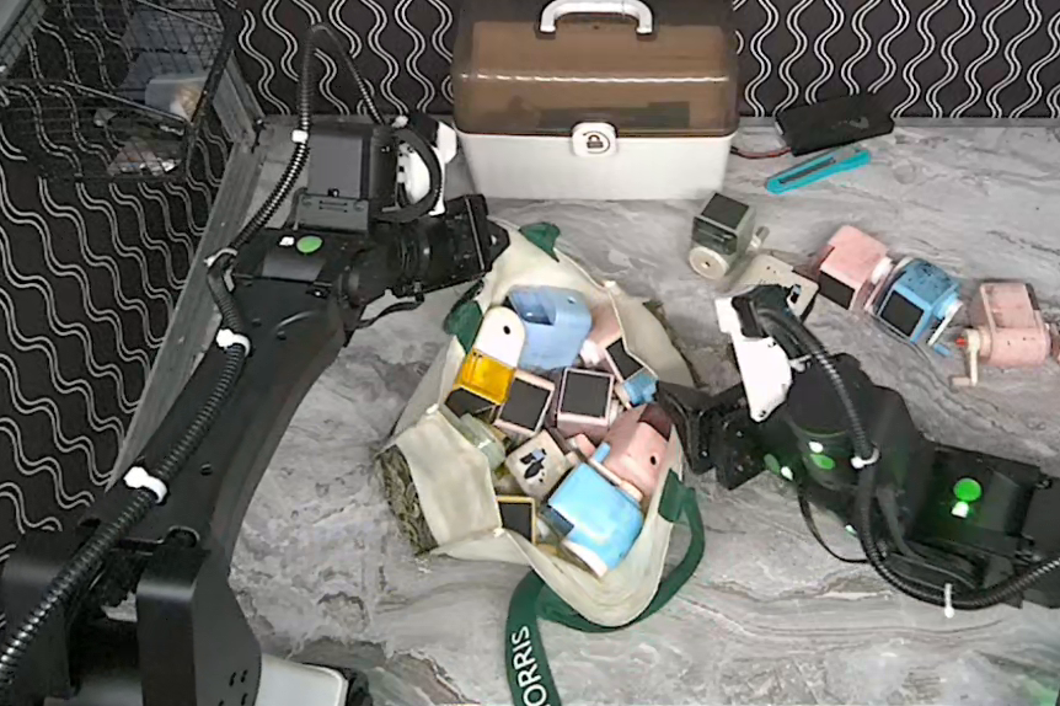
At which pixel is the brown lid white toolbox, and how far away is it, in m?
(557, 94), 1.094 m
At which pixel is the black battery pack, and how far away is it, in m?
(822, 126), 1.201 m
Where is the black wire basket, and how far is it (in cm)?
(105, 57), 95.3 cm
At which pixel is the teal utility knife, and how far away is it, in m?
(807, 171), 1.161 m
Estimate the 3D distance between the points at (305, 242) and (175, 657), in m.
0.26
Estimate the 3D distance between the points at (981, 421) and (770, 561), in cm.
27.5
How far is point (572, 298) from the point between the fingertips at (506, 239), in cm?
11.0
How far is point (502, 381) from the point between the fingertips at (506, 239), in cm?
12.9
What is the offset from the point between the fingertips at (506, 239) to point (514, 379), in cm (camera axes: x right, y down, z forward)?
0.5, 13.1, 1.9
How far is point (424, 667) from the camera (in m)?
0.81
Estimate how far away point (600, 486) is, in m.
0.82
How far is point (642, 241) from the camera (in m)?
1.10
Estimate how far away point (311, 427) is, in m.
0.96
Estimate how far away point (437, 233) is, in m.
0.73
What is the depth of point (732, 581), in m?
0.86
